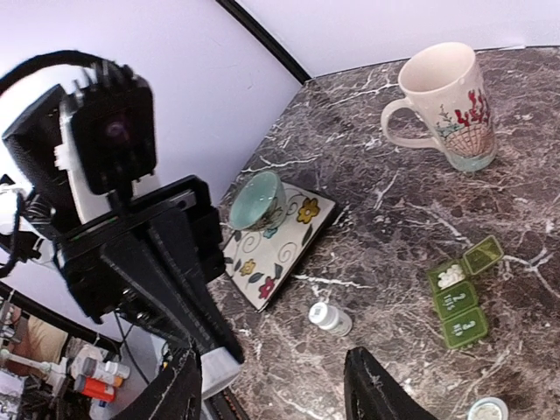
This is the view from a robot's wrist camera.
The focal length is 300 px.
What's the camera depth reading for the spot at x=246, y=288 in mm?
487
Estimate the distance from the camera to the spot at x=262, y=18. Give it in mm.
742
Can you measure the spot at x=262, y=18 to the spot at x=314, y=164 in mm?
503
whats closer to the camera the spot at x=238, y=284 or the spot at x=275, y=64
spot at x=238, y=284
